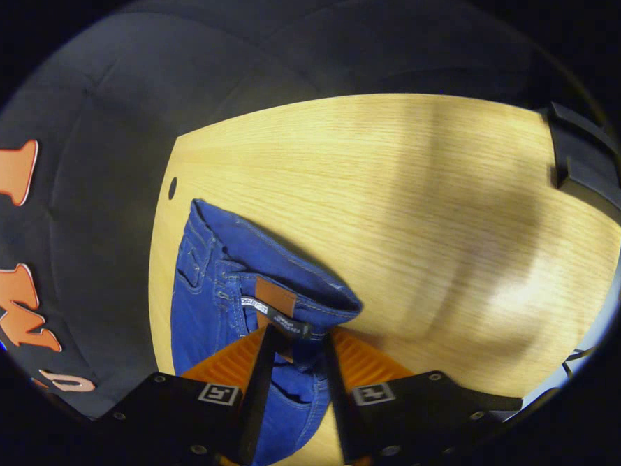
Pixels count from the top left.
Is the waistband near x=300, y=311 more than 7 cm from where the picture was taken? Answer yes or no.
Yes.

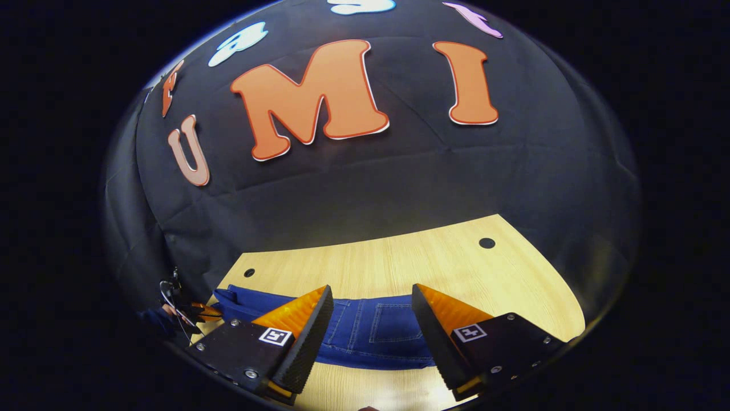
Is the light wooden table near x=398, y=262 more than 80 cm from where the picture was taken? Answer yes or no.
No.

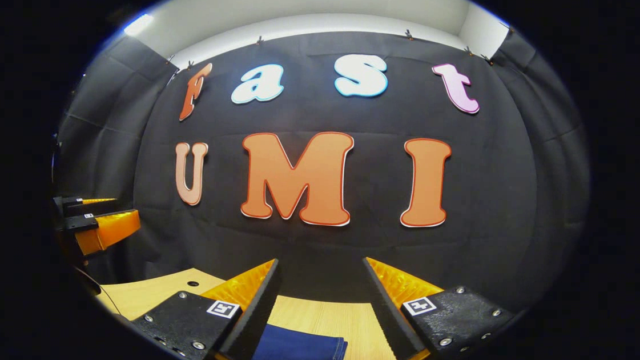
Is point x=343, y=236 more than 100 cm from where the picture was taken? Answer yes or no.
No.

